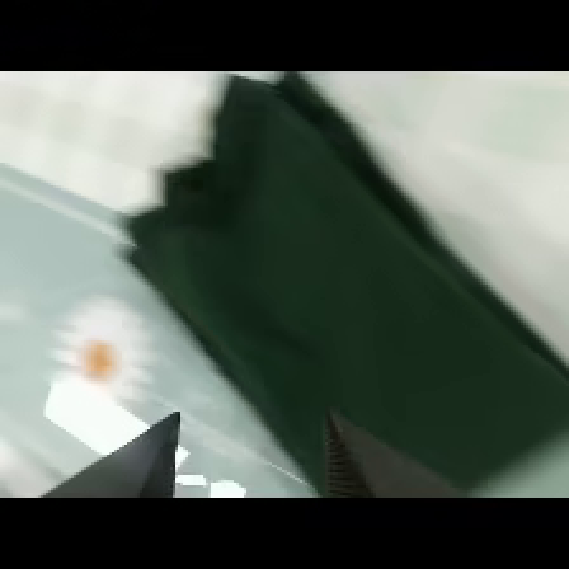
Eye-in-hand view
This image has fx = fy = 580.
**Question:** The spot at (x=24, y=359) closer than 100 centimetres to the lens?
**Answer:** yes

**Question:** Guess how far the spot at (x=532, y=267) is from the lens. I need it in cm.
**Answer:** roughly 32.7 centimetres

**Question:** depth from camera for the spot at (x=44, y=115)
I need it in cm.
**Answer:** roughly 55.8 centimetres

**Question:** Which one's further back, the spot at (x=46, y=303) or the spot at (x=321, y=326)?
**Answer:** the spot at (x=46, y=303)

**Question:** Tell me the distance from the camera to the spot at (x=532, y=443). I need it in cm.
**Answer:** roughly 33.6 centimetres

